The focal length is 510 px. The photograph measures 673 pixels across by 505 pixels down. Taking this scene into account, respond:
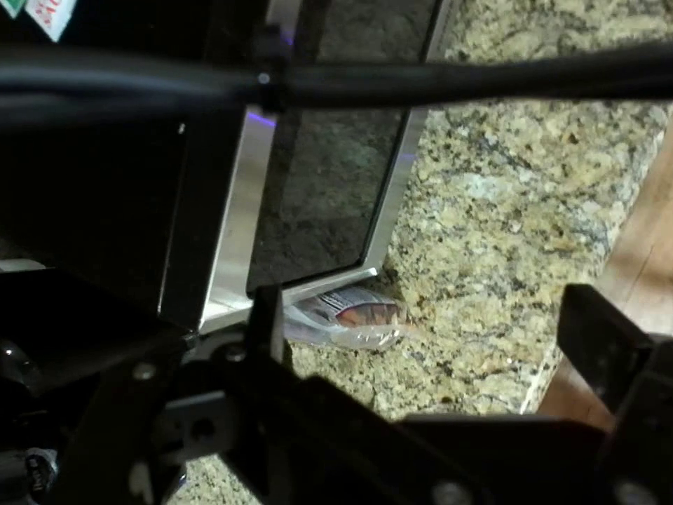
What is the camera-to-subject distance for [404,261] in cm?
52.0

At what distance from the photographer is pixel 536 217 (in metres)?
0.461

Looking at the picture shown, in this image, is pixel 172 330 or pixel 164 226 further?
pixel 172 330

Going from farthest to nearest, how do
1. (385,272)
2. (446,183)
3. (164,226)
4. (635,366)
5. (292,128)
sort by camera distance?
(385,272), (446,183), (292,128), (164,226), (635,366)

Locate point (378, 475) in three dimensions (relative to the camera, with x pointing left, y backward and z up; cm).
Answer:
(-0.6, -7.3, -3.2)

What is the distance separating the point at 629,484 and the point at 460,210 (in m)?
0.432

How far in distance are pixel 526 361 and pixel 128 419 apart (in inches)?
17.52

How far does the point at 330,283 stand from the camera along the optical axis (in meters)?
0.402

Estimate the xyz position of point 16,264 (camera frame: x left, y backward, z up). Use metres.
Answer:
(0.308, -0.489, -0.012)

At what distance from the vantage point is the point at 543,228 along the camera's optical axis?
0.459 m

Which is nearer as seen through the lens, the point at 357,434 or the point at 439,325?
the point at 357,434

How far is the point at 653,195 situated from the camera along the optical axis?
3.861ft

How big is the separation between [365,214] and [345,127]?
0.309ft

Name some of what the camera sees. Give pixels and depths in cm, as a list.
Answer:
- countertop [493,210]: 47.6 cm
- microwave [325,189]: 35.0 cm

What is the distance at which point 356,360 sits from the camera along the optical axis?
556 millimetres

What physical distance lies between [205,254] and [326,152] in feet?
0.390

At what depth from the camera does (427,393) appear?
522 mm

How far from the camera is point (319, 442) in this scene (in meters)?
0.082
